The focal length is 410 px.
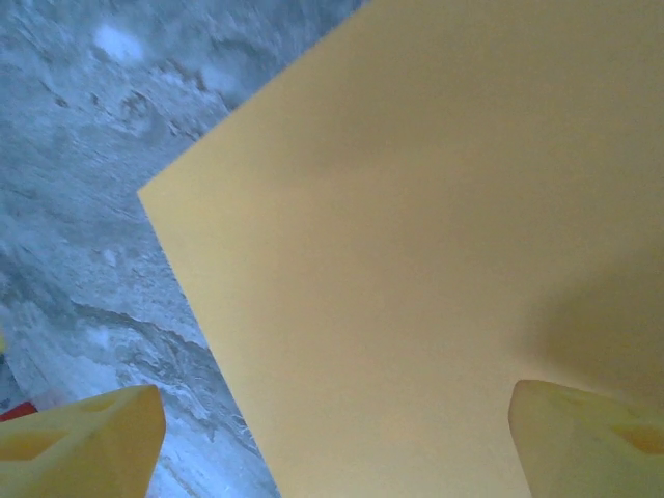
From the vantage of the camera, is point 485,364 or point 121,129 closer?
point 485,364

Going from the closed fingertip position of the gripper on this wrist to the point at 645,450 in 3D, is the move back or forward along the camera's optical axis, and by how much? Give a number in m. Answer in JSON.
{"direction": "back", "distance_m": 0.023}

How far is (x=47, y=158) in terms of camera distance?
22.8 cm

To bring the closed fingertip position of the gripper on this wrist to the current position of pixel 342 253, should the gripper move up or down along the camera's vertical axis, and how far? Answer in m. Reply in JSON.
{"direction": "up", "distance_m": 0.034}

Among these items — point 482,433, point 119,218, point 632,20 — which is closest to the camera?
point 632,20

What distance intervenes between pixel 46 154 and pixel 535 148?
0.824ft

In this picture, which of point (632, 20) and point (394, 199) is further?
point (394, 199)

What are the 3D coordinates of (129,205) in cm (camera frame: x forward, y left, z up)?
(19.2, 9.7, 2.1)

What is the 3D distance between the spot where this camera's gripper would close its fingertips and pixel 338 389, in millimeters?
58

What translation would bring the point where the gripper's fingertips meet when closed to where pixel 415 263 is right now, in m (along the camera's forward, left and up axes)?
(0.020, -0.022, 0.032)

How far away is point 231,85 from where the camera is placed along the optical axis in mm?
130

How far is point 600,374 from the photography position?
9.4 centimetres

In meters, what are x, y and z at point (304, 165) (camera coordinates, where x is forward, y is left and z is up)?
(0.124, 0.009, 0.026)

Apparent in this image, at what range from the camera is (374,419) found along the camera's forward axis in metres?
0.144

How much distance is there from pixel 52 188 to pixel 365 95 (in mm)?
219

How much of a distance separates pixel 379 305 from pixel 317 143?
52 millimetres

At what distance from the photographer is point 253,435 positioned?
19.6cm

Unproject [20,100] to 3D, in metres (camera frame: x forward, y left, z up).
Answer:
(0.223, 0.174, 0.083)

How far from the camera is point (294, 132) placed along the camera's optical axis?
0.122m

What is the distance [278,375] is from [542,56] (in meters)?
0.142

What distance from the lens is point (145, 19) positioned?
143 mm

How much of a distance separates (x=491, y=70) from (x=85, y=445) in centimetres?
10.6

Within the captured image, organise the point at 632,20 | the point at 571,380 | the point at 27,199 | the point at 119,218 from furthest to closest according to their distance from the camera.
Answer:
the point at 27,199 > the point at 119,218 > the point at 571,380 > the point at 632,20

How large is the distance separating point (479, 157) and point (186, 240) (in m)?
0.127

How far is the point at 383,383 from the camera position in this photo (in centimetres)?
13.6

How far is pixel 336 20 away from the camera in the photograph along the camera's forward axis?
0.103 metres

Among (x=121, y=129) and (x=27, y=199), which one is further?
(x=27, y=199)
